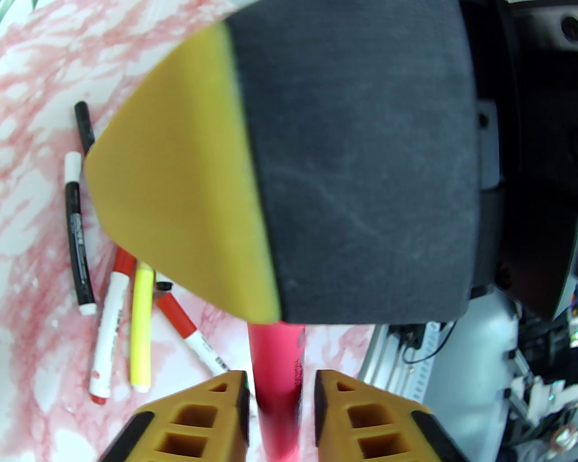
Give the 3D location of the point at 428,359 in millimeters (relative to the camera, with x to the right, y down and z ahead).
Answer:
(218, 187, 379)

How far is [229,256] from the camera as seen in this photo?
34mm

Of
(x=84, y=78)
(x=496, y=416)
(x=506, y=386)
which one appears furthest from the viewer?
(x=506, y=386)

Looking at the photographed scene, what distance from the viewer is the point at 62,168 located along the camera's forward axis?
0.724ft

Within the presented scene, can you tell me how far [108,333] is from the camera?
190mm

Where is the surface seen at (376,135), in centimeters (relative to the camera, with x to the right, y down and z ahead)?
(1.0, -1.1, 3.1)

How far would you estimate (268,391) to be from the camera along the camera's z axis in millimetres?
80

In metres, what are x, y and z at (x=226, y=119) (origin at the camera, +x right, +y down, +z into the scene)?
(-0.005, -0.011, 0.029)

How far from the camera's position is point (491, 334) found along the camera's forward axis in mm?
524

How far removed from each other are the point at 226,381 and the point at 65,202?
0.721ft

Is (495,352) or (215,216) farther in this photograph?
(495,352)

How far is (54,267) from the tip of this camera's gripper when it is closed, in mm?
206

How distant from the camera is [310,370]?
0.282 metres

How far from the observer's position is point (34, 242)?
18.8cm

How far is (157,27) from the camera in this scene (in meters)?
0.341

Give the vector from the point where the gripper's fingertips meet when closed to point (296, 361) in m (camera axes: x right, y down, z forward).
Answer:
(0.009, -0.011, -0.016)

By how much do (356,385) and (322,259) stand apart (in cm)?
6.0

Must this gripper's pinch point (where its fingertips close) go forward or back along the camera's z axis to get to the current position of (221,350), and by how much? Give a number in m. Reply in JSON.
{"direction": "forward", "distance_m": 0.154}

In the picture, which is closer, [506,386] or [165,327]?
[165,327]

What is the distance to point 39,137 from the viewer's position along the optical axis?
8.35 inches

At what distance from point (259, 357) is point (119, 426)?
0.197 metres

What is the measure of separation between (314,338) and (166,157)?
29.3 cm

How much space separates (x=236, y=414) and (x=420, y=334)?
1.262ft

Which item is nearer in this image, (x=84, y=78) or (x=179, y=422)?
(x=179, y=422)

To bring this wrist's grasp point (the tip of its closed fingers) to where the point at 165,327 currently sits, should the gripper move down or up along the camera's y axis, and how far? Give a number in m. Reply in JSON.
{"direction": "down", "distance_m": 0.032}

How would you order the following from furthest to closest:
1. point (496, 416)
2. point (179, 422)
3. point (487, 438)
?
point (496, 416) > point (487, 438) > point (179, 422)
